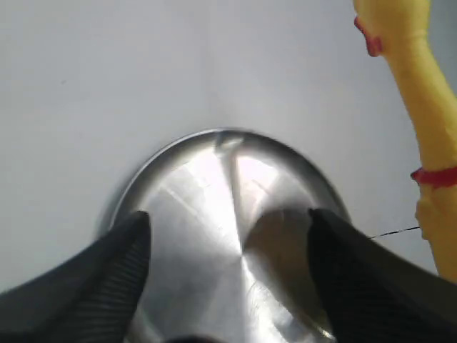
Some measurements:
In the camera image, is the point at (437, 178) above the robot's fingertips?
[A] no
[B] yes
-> B
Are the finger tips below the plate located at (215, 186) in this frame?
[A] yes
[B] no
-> A
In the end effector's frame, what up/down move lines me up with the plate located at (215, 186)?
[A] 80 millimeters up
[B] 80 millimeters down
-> B
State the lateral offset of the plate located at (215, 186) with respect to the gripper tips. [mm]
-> 14 millimeters to the left
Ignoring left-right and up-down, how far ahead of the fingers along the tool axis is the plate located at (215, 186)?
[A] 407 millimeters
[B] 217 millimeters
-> B
